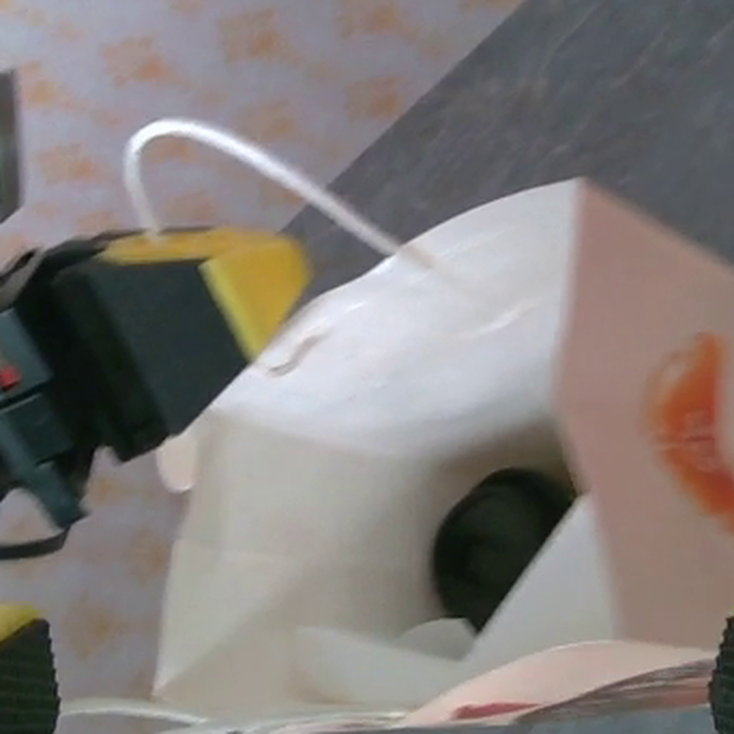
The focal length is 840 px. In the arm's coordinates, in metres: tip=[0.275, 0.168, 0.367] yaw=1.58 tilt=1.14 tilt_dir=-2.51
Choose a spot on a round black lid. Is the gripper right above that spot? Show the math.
Round black lid: pixel (509, 539)
Going straight down, the gripper lands: right of the image
Error right in the image ≈ -0.191 m
Error up in the image ≈ 0.048 m
Image right, in the arm's axes = (cos(yaw), sin(yaw)) = (cos(1.58), sin(1.58)) = (-0.009, 1.000)
Image up, in the arm's axes = (-sin(yaw), cos(yaw)) = (-1.000, -0.009)
Move = error right * image right + error up * image up = -0.191 * (-0.009, 1.000) + 0.048 * (-1.000, -0.009) = (-0.046, -0.191) m
Target = tip + move = (0.275, 0.168) + (-0.046, -0.191) = (0.229, -0.023) m
Distance to move = sqrt((-0.046)^2 + (-0.191)^2) = 0.196 m
Lined up (within 0.02 m)? 0.196 >= 0.02, so no
